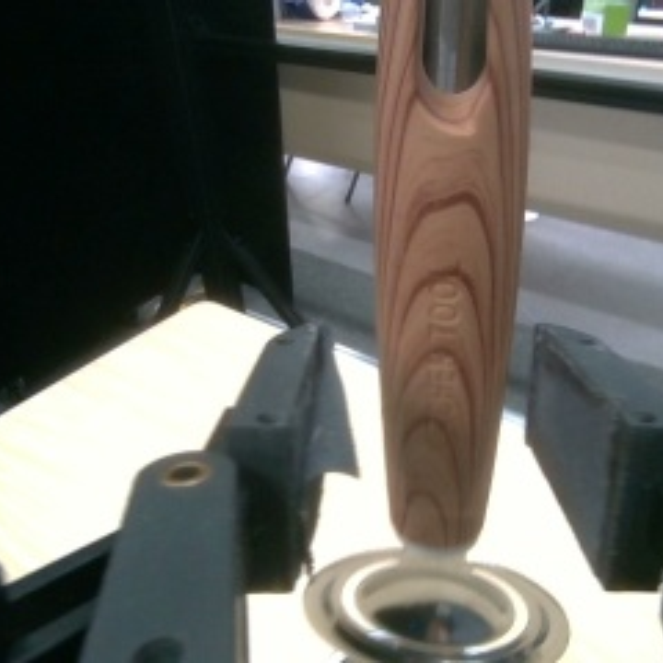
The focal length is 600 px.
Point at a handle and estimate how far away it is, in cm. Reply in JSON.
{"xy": [451, 133], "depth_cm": 8.4}
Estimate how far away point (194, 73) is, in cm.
130.8
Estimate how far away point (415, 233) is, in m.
0.09
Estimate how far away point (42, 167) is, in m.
1.13
